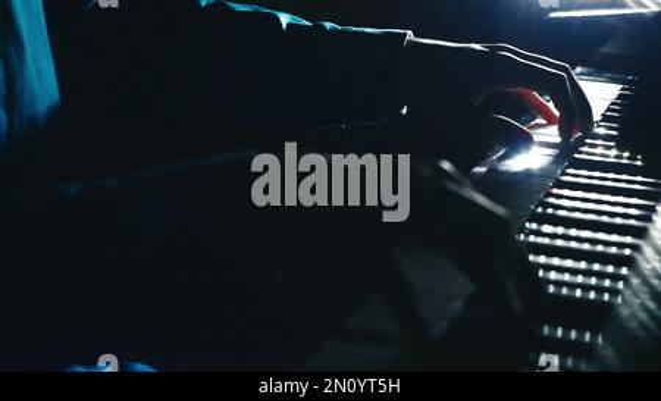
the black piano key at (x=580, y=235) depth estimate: 93 cm
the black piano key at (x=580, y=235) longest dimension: 8 cm
